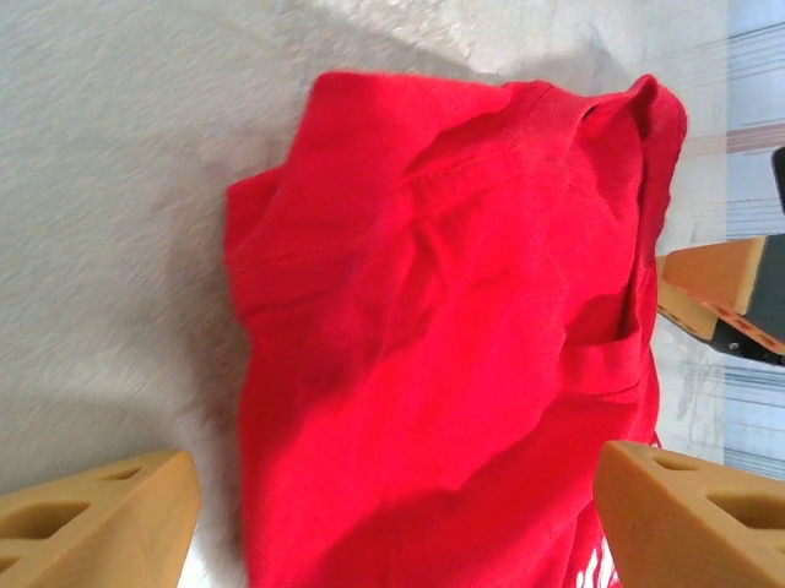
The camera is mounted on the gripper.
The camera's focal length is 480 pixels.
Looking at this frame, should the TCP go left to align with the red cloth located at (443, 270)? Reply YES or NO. NO
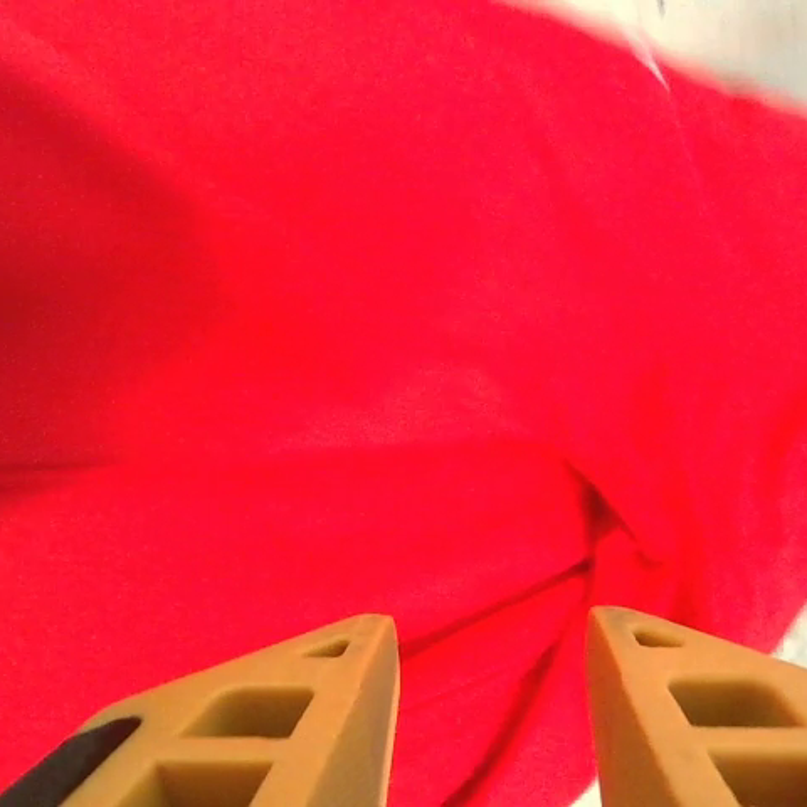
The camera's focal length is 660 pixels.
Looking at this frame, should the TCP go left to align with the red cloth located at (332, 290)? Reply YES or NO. YES
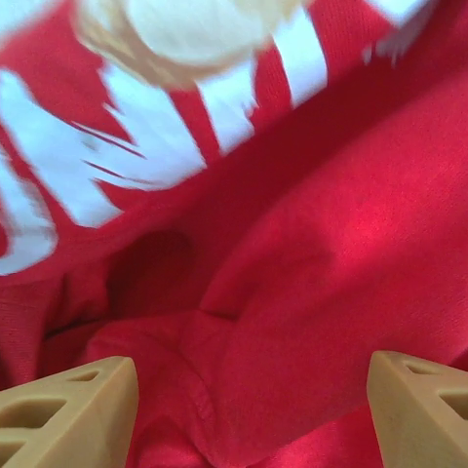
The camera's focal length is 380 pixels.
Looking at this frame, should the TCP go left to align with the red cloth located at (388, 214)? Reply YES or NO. NO
